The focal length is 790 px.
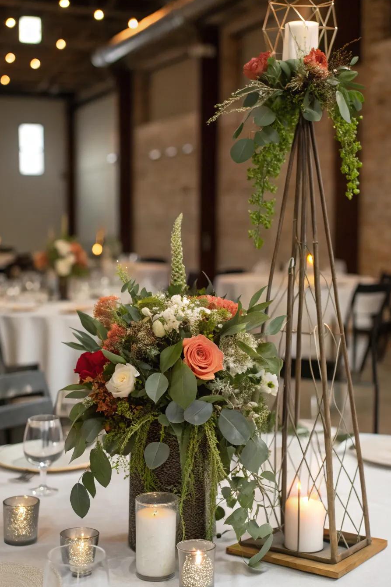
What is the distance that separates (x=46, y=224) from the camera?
764 inches

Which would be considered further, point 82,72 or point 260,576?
point 82,72

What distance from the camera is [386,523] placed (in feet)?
4.96

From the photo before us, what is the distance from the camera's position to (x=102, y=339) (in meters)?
1.39

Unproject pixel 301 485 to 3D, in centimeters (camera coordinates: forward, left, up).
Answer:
(143, -19, -35)

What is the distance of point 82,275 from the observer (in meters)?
5.77

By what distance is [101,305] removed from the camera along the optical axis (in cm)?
139

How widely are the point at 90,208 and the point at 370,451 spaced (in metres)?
16.9

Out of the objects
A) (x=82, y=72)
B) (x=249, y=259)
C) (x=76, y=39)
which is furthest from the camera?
(x=82, y=72)

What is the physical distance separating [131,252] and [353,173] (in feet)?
47.4

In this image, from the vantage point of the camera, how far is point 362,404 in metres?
6.07

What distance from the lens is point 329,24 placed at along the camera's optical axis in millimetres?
8783

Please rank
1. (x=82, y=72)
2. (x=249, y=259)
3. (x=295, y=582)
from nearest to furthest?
(x=295, y=582) < (x=249, y=259) < (x=82, y=72)

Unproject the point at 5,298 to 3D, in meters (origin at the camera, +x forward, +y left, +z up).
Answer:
(5.84, 1.40, -0.04)

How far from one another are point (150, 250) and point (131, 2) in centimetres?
445

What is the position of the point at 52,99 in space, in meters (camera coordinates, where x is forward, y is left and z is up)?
(19.25, 3.46, 4.69)

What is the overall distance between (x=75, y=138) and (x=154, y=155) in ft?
17.8

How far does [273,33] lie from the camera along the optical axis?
9023 mm

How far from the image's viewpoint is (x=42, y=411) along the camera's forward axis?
2.34 m

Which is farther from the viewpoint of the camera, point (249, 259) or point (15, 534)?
point (249, 259)

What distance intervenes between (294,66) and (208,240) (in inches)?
442

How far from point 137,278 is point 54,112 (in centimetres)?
1119

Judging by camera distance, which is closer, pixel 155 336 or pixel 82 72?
pixel 155 336
